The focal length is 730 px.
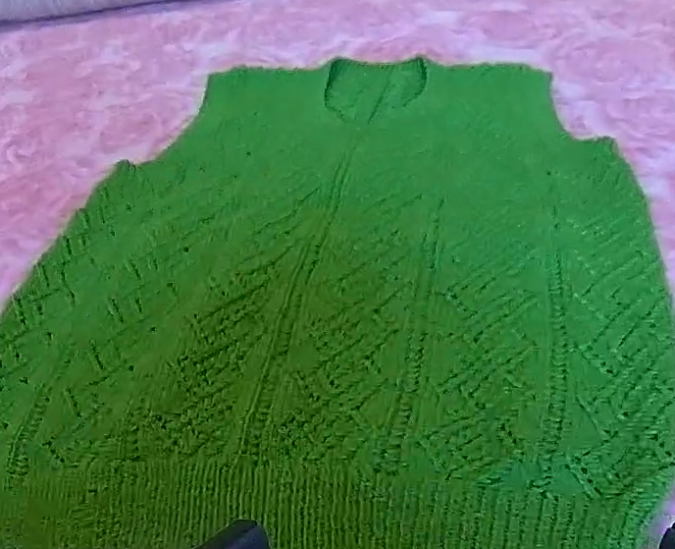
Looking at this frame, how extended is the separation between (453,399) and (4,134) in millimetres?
647

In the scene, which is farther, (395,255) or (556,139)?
(556,139)

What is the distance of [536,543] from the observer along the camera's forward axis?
0.830 ft

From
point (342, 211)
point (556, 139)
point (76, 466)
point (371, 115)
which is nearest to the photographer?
point (76, 466)

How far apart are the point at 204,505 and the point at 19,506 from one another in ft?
0.32

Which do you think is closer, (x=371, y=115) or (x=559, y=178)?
(x=559, y=178)

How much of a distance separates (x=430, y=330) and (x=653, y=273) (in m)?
0.13

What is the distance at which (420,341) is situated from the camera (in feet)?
1.10

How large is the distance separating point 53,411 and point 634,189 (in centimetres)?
37.1

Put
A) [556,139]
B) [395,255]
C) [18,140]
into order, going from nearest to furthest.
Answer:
[395,255]
[556,139]
[18,140]

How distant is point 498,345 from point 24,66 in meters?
0.86

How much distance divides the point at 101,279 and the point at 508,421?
10.50 inches

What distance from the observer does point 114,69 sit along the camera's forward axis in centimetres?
84.1

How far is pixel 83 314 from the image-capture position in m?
0.41

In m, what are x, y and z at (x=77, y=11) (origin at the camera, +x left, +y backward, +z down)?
(0.416, -1.058, -0.417)

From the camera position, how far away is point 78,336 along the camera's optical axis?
1.285ft

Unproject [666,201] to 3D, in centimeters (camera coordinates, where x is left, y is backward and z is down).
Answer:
(-21.7, -45.7, -5.3)

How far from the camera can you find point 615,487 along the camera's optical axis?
0.26 m

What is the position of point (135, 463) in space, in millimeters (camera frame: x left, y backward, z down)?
(89, -304, 78)

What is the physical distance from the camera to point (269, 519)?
0.28m

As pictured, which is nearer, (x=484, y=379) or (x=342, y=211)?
(x=484, y=379)

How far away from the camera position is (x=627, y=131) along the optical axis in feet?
1.80

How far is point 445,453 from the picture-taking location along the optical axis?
0.936 feet
